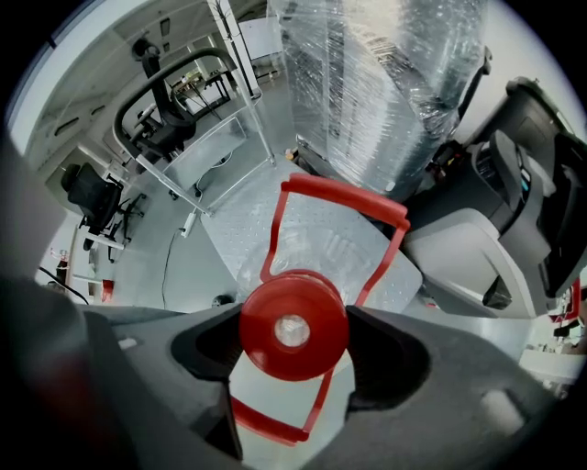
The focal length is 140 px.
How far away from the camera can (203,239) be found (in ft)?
3.063

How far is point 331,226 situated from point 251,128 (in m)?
0.593

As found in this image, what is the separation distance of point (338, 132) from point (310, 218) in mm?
380

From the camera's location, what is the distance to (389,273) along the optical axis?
515 mm

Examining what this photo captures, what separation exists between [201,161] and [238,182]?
265 millimetres

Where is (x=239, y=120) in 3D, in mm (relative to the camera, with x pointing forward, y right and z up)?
(474, -230, 501)

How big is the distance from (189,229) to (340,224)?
1.113 meters

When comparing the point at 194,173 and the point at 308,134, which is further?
the point at 308,134

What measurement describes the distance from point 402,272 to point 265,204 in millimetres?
726

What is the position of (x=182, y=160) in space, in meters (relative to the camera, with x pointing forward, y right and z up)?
(0.432, -0.451, 0.311)

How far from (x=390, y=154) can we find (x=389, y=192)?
0.582ft

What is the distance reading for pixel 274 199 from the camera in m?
0.705

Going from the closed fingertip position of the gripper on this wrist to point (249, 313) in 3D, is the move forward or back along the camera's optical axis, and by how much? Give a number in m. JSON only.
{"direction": "back", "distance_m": 0.020}

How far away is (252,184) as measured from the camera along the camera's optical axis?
0.758 m

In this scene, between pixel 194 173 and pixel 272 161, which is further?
pixel 272 161

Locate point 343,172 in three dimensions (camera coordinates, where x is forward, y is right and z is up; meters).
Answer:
(0.581, 0.229, 0.296)

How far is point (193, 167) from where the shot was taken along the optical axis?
1.618 ft

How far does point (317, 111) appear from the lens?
43.9cm

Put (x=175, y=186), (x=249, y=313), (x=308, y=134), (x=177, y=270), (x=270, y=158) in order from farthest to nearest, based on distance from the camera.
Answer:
(x=177, y=270), (x=270, y=158), (x=308, y=134), (x=175, y=186), (x=249, y=313)

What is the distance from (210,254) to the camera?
88.4 centimetres

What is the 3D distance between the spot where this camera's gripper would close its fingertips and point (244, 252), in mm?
581

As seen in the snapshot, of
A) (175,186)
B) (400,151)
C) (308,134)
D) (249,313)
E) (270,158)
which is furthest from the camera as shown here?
(270,158)

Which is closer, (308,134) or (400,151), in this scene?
(400,151)

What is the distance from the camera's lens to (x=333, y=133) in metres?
0.463

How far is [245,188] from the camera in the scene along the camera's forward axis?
0.758m

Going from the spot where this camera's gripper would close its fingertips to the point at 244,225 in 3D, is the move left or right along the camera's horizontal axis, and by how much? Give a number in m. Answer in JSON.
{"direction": "left", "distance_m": 0.242}

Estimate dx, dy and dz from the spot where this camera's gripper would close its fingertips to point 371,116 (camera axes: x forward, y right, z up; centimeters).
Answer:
(20.1, 24.5, 41.8)
